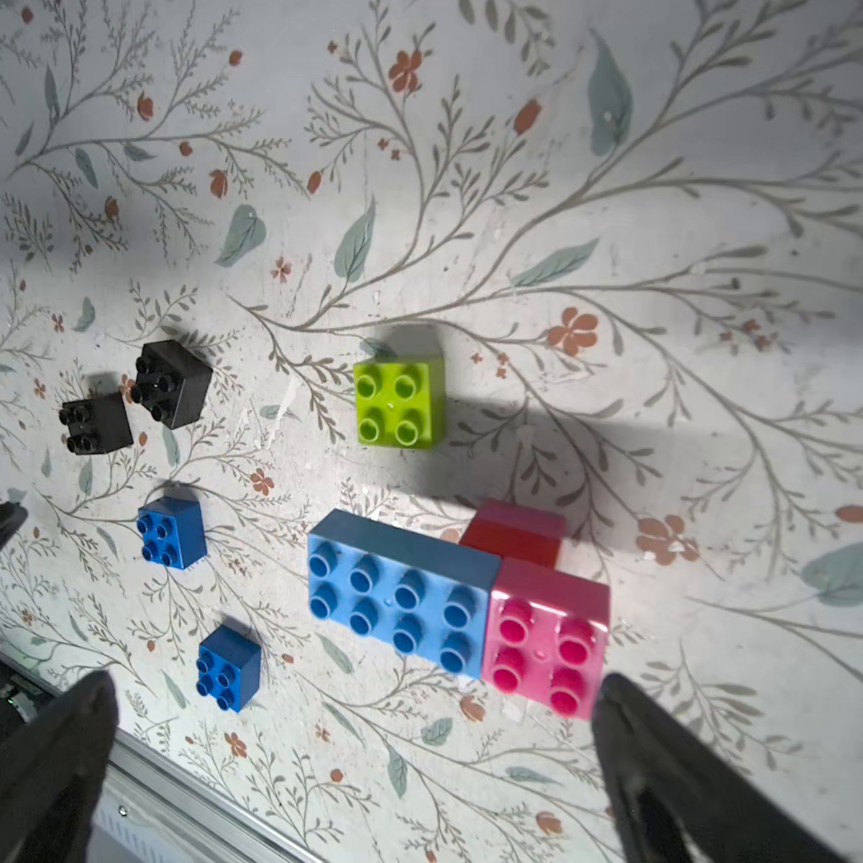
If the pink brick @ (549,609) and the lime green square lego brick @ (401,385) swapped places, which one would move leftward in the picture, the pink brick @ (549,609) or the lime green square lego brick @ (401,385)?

the pink brick

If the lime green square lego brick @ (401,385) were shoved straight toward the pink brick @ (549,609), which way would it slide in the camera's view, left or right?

right

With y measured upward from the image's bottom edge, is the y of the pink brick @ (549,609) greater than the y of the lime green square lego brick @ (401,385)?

no

